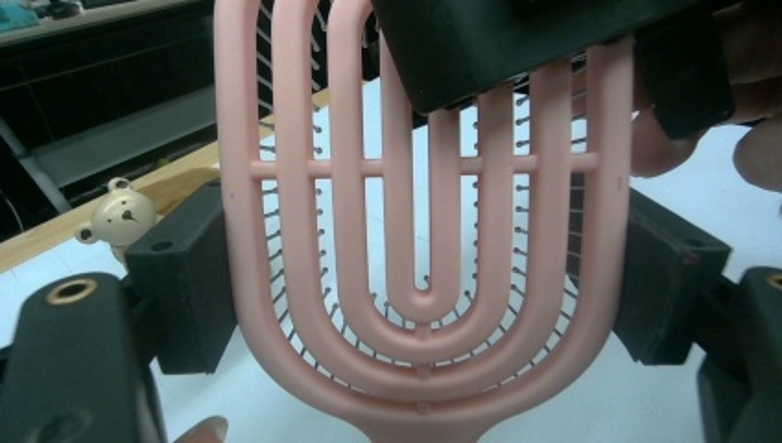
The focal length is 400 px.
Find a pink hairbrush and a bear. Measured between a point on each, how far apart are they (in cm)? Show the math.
Pink hairbrush: pixel (425, 359), depth ≈ 7.5 cm
Bear: pixel (122, 218), depth ≈ 19.0 cm
Difference across the image ≈ 13.8 cm
Depth difference = 19.0 − 7.5 = 11.5 cm
Straight-line distance = √(difference across the image² + depth difference²) = √(13.8² + 11.5²) = 18.0 cm
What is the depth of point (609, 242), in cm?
7.2
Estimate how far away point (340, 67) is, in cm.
7.2
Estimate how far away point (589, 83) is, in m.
0.07
